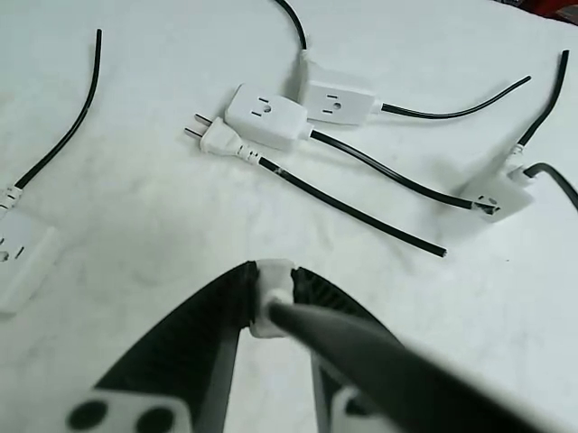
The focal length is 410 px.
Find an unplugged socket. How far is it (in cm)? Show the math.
Pixel: (264, 116)
Endpoints: (229, 105), (309, 134)
Size in pixels = sqrt((309 - 229)**2 + (134 - 105)**2) = 85 px
Physical size ~ 5.4 cm
Distance = focal length * physical size / size in pixels = 410 * 5.4 / 85 = 26.0 cm
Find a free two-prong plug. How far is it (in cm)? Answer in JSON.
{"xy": [217, 135], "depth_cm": 26.0}
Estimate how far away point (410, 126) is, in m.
0.299
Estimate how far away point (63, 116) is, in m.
0.275
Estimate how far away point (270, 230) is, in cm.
25.4
